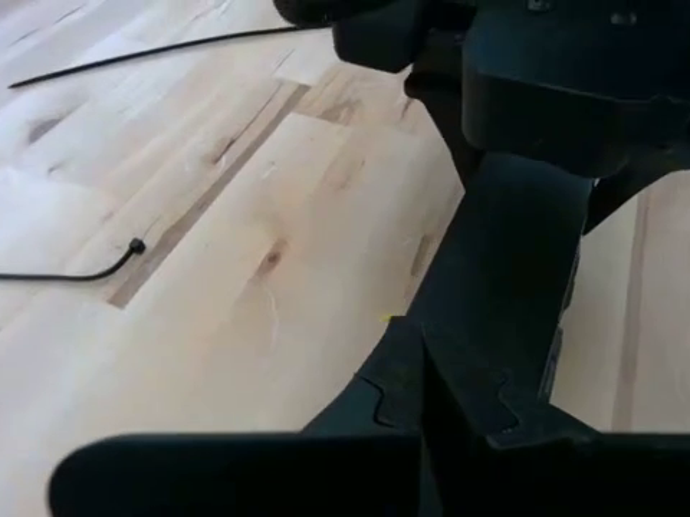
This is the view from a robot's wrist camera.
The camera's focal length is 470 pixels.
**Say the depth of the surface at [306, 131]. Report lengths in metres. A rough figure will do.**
0.30m

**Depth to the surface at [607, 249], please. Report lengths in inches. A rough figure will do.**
9in

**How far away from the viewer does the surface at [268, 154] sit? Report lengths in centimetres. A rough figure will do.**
29cm

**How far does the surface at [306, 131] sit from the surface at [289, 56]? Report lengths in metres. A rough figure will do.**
0.09m

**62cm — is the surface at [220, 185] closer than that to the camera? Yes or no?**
yes

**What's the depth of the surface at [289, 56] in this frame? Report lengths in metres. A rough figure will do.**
0.36m

